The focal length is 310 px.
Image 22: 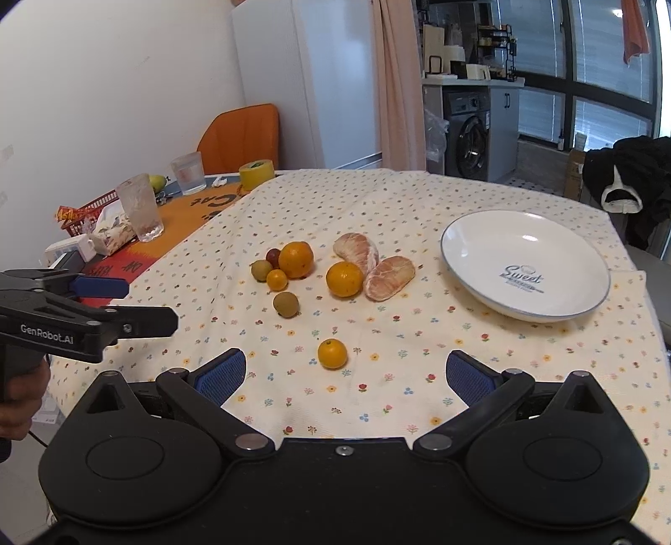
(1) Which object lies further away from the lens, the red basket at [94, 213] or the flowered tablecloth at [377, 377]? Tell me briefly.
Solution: Looks like the red basket.
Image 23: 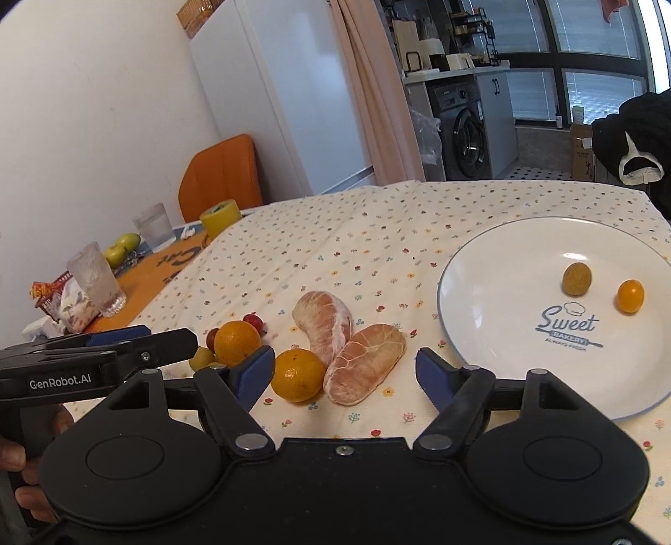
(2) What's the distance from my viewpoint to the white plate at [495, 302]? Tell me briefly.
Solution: Estimated at 22.7 cm.
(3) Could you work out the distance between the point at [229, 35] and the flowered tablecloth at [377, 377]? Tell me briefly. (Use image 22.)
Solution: It comes to 159.1 cm.
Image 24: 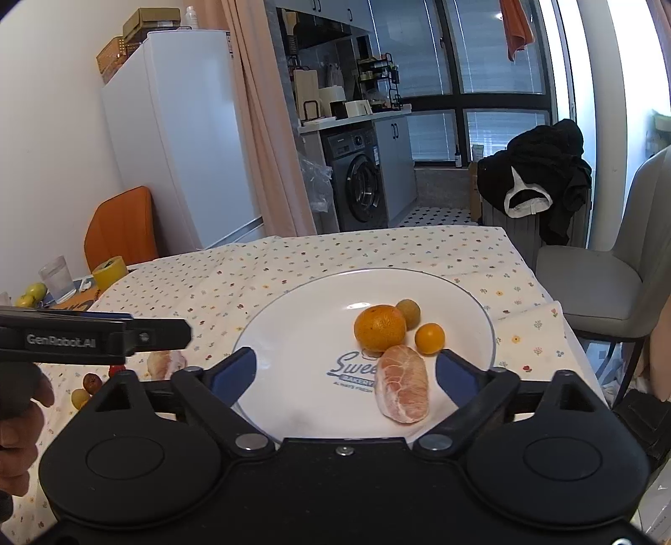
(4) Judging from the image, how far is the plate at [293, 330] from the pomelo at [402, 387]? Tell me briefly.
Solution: Straight line: 12.7 cm.
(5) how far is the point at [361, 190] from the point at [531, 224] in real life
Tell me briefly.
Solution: The distance is about 113.9 cm.
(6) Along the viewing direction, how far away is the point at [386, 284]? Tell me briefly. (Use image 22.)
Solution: I'd estimate 32.9 cm.
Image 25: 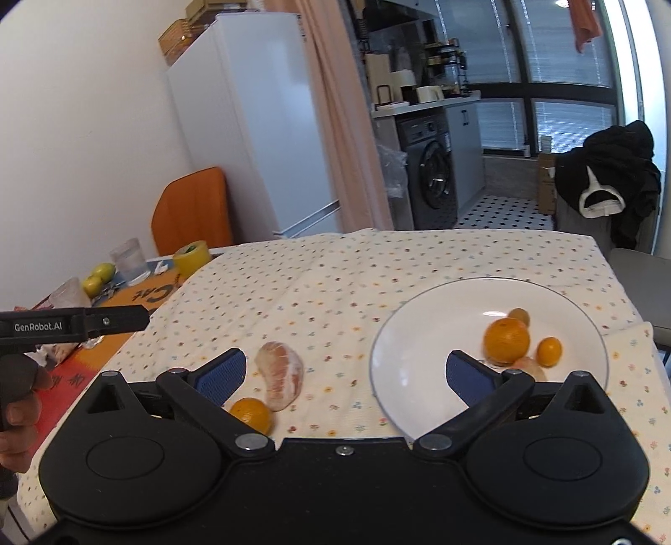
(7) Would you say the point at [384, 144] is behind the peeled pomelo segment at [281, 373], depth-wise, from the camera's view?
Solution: yes
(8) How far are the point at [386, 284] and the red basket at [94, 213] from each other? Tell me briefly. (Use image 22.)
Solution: Straight line: 67.3 cm.
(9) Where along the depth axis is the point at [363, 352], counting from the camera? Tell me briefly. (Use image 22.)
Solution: Close to 27.3 cm.
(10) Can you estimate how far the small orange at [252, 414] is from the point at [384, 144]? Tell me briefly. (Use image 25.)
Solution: ~158.1 cm
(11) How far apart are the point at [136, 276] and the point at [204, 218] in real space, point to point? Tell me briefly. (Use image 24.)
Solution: Roughly 55.1 cm in a straight line.
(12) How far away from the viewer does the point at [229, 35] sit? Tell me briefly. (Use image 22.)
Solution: It's 107.2 cm away.
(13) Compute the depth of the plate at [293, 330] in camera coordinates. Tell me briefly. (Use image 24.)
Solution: Looks like 29.0 cm.
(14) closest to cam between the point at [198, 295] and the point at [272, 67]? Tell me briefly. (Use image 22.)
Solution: The point at [198, 295] is closer.
